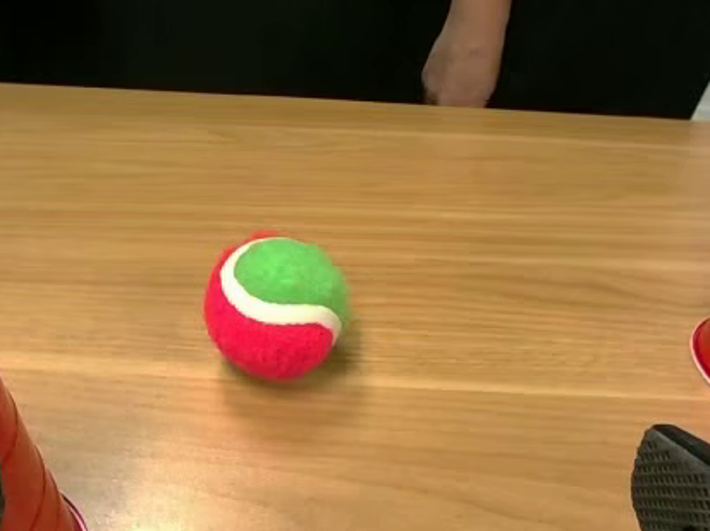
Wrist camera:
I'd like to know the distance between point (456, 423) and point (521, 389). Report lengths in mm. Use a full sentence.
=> Point (456, 423) and point (521, 389) sit about 41 millimeters from each other.
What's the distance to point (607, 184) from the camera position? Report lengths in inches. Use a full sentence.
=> The camera sees point (607, 184) at a depth of 19.9 inches.
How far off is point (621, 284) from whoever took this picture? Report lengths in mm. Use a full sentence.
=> The camera sees point (621, 284) at a depth of 401 millimeters.
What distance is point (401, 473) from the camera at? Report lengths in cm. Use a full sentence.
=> The camera sees point (401, 473) at a depth of 27.8 centimeters.
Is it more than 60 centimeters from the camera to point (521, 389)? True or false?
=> False.
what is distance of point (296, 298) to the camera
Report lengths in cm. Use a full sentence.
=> From the lens, point (296, 298) is about 28.2 centimeters away.
